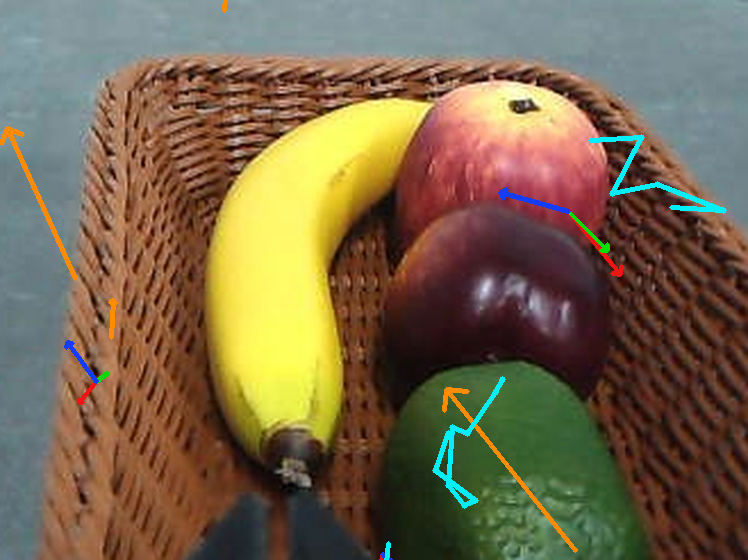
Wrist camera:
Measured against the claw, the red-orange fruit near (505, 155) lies right.
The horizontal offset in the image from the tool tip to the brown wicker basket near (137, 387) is thirty-five millimetres left.
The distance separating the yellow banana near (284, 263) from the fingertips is one hundred eighty millimetres.
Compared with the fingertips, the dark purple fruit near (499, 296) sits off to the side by fifty-eight millimetres right.
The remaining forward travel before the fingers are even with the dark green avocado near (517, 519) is seventy-five millimetres.
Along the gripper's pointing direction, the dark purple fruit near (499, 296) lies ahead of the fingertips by one hundred fifty millimetres.
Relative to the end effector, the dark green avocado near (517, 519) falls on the right.
